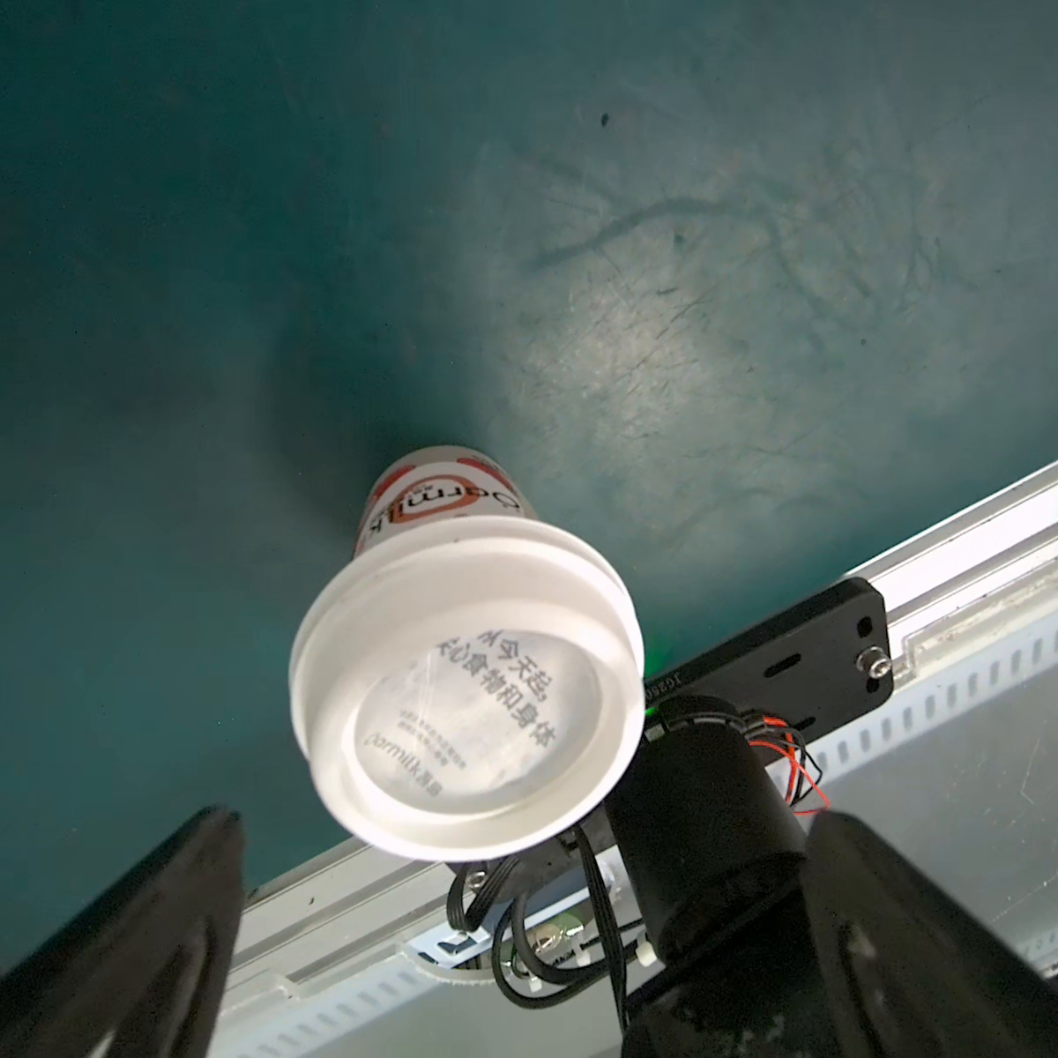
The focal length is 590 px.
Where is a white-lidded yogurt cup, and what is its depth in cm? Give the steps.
Location: (468, 644)
Endpoints: (383, 847), (554, 526)
Size in the image = sqrt((554 - 383)**2 + (847 - 526)**2) = 364 px
True size ~ 6.5 cm
Distance from the camera = focal length * true size / size in the image = 590 * 6.5 / 364 = 10.5 cm
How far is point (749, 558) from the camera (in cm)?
21.0
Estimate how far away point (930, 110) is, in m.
0.153
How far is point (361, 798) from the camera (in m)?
0.105
